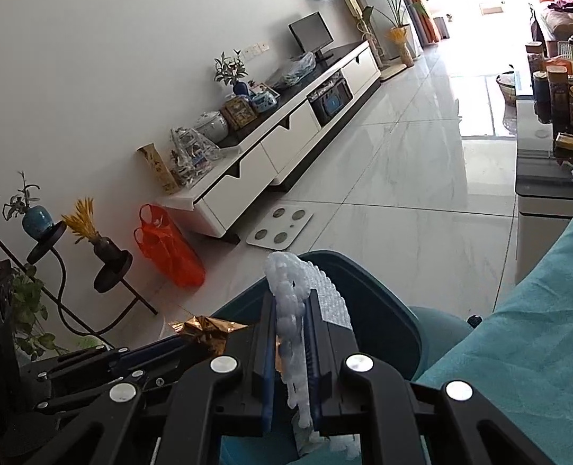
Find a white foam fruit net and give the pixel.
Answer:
(301, 296)

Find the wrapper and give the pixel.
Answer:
[205, 328]

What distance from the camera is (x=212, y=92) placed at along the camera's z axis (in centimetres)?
189.9

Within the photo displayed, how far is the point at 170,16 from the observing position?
5.273 feet

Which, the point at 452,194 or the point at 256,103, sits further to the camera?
the point at 256,103

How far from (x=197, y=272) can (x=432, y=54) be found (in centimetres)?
299.3

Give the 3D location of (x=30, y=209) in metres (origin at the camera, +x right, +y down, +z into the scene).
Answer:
(-1.062, -0.086, 1.043)

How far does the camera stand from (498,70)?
1884mm

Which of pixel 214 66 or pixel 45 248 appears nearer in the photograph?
pixel 45 248

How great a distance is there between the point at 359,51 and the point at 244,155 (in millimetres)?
1511

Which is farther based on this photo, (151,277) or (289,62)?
(289,62)

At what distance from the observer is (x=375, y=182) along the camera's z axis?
5.259 ft

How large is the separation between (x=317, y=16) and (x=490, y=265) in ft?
8.104

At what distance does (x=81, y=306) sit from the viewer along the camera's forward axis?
147.6 cm

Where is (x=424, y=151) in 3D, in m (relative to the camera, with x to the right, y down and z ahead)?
(0.743, -0.433, 1.609)

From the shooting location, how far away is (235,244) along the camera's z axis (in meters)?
1.758

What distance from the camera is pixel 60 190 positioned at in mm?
1364

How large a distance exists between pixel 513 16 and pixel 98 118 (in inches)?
162.51

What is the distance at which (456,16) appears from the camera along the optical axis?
9.319 ft
